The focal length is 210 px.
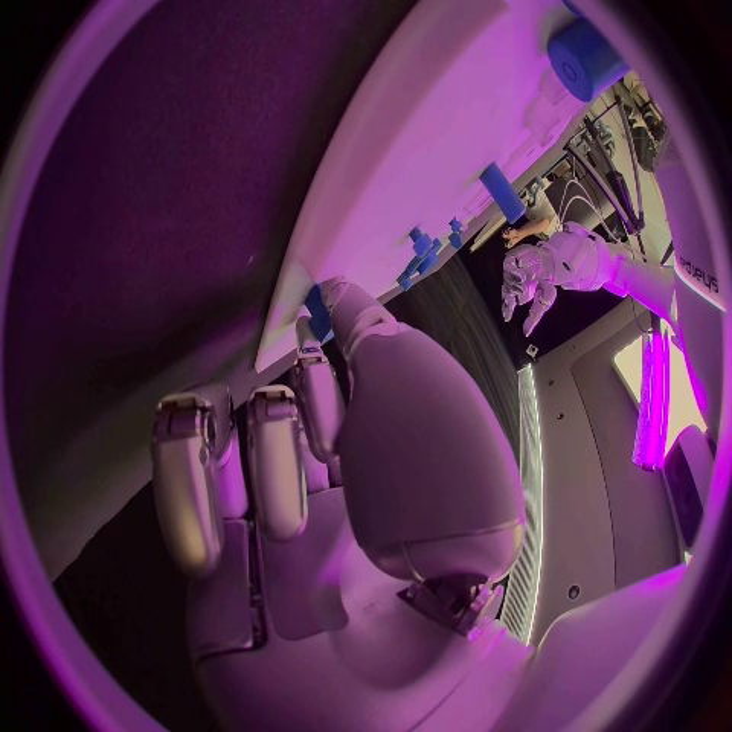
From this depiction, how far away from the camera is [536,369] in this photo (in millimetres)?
2234

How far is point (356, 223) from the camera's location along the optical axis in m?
0.073

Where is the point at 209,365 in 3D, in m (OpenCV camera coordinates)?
(-0.097, 0.000, 0.113)

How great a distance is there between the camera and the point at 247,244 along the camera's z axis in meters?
0.068

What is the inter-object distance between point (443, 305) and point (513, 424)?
3.961ft

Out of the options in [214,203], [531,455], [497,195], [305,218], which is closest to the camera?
[214,203]

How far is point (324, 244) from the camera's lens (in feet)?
0.251

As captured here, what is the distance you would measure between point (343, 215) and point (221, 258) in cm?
4.7

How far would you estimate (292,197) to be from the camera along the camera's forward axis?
6.5 cm

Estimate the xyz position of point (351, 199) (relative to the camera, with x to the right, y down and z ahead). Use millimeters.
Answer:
(-3, -45, 61)

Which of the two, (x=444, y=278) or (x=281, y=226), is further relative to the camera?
(x=444, y=278)

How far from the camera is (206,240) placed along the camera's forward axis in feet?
0.168

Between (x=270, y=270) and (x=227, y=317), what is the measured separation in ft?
0.100

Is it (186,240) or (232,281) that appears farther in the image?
(232,281)

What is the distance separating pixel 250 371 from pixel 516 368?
3462 millimetres

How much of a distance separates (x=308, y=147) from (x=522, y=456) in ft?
7.198

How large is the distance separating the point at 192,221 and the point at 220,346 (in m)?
0.080

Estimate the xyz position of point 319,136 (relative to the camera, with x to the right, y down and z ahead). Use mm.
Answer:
(-13, -58, 49)

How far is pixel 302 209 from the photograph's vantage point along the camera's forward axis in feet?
0.236

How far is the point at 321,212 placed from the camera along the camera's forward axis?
0.069m

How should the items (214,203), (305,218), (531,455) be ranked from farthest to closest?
(531,455)
(305,218)
(214,203)

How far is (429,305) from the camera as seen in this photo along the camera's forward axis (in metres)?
1.294

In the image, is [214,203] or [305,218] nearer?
[214,203]
